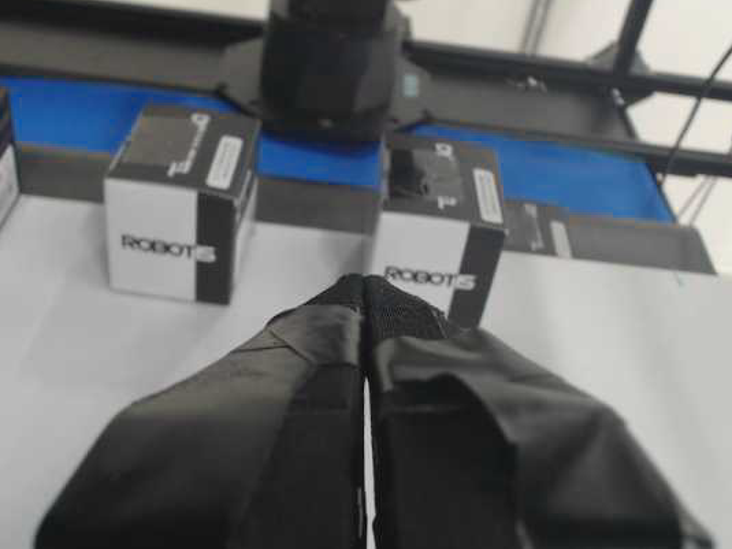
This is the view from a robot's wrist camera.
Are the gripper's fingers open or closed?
Closed, or nearly so

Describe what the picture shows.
A black two-fingered gripper points over a white table towards small black and white boxes, with a dark frame and blue surfaces behind them.

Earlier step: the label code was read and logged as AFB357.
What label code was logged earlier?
AFB357

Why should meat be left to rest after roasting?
Resting helps the meat hold on to its juices when it is cut.

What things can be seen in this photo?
Small printed boxes, black gripper fingers, white table, dark metal frame, blue surface

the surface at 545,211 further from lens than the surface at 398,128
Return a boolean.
false

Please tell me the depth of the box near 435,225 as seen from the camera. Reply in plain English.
That's 32.8cm.

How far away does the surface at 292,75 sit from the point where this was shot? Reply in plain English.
The camera is 74.8cm from the surface at 292,75.

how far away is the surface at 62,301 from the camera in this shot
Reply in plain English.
About 34.1cm.

